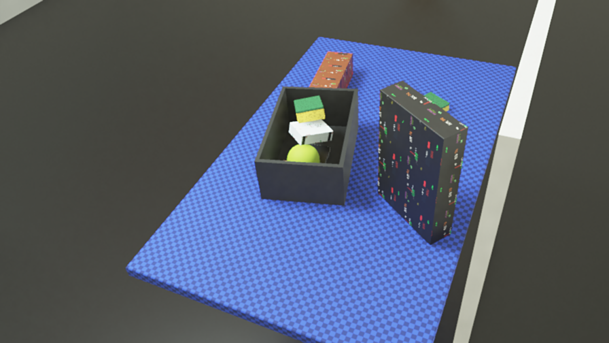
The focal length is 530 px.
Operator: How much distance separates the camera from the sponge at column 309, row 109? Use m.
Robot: 1.26 m
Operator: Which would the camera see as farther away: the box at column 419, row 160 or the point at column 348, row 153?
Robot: the point at column 348, row 153
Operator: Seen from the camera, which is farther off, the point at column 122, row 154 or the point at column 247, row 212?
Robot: the point at column 122, row 154
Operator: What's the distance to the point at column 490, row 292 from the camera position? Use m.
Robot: 1.85 m
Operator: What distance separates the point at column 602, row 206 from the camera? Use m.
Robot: 2.10 m
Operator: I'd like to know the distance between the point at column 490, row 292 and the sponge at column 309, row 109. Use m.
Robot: 1.05 m
